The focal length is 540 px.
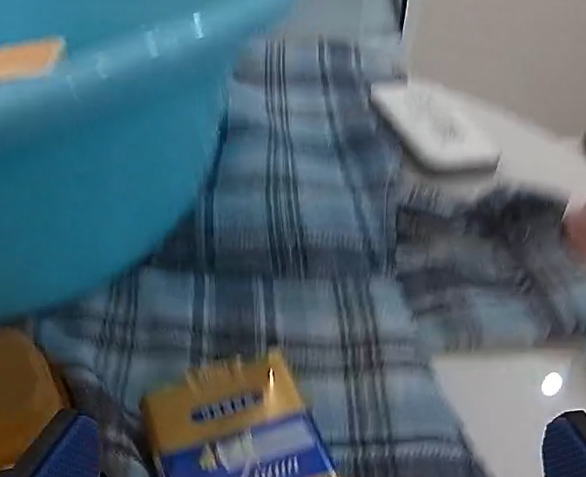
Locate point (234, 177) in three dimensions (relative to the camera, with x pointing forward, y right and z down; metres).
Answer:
(0.274, -0.030, -0.031)

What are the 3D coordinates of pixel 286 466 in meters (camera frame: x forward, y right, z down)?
(0.156, -0.002, 0.070)

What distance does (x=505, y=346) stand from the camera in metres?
0.22

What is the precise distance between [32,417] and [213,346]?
80mm

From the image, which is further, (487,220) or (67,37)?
(67,37)

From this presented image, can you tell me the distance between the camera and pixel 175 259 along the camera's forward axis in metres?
0.24

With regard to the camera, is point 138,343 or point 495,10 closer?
point 138,343

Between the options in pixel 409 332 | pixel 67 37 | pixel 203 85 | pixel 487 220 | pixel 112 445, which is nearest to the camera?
pixel 112 445

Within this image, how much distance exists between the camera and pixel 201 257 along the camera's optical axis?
0.24m

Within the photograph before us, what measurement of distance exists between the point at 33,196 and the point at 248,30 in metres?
0.09

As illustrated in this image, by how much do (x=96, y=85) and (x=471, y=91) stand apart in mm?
1525

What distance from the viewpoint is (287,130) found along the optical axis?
33.3 cm

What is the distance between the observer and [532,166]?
321 millimetres

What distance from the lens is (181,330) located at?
0.701 feet

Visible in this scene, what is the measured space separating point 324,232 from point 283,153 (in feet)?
0.23

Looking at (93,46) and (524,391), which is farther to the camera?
(93,46)

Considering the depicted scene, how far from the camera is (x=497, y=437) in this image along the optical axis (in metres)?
0.18

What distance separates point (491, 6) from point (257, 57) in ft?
3.81

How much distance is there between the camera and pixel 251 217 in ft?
0.83

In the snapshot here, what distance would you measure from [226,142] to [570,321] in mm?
202

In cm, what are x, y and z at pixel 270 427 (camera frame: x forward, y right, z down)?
(16.7, -0.8, 6.1)

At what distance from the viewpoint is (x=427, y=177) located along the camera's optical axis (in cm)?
29.6

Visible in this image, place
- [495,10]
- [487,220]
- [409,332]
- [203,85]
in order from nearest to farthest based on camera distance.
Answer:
[203,85] < [409,332] < [487,220] < [495,10]
